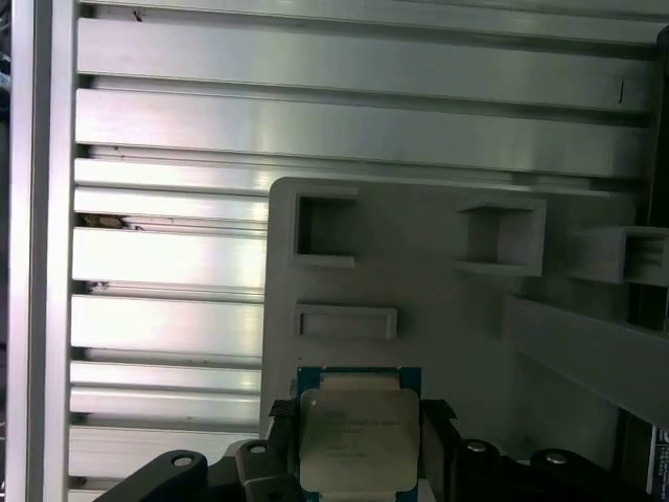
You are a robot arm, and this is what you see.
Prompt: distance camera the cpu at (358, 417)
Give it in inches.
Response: Maybe 5.6 inches.

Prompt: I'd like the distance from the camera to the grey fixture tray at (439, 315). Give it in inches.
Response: It's 9.5 inches away.

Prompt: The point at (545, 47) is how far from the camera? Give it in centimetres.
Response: Approximately 24.3 centimetres.

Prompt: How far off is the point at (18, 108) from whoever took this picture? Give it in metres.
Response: Depth: 0.232 metres.

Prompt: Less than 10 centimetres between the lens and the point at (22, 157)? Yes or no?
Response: No

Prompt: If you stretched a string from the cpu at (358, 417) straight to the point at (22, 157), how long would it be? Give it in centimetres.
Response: Close to 23.6 centimetres.

